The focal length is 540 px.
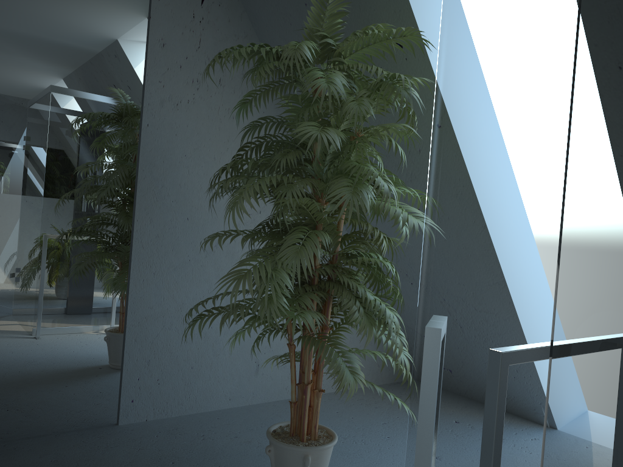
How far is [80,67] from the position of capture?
256 centimetres

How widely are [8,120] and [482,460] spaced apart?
8.34 ft

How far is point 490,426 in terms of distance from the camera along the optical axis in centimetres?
46

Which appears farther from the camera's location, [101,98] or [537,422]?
[101,98]

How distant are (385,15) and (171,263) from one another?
1631mm

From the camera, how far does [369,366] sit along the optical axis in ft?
12.5

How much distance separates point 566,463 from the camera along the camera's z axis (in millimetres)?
440

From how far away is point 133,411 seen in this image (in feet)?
9.16

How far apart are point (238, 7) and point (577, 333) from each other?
9.83 feet

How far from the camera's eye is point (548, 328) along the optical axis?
1.46 feet

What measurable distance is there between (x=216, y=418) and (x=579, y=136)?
2840 mm

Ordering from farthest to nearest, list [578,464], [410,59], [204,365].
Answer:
[204,365], [410,59], [578,464]

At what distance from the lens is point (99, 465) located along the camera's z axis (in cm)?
230

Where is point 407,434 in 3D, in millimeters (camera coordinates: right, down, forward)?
(86, 179, 480)

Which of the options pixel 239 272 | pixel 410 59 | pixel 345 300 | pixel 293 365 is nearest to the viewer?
pixel 239 272

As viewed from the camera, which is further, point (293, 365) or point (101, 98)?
point (101, 98)

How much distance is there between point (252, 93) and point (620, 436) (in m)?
2.00

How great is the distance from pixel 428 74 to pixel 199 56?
49.4 inches

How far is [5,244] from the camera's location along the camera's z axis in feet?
7.92

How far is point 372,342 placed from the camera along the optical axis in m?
3.81

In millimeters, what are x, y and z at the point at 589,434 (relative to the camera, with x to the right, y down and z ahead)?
(225, 163, 436)

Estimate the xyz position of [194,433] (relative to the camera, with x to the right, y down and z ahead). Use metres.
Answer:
(-0.59, 1.01, 2.72)

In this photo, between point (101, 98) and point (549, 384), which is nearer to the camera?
point (549, 384)
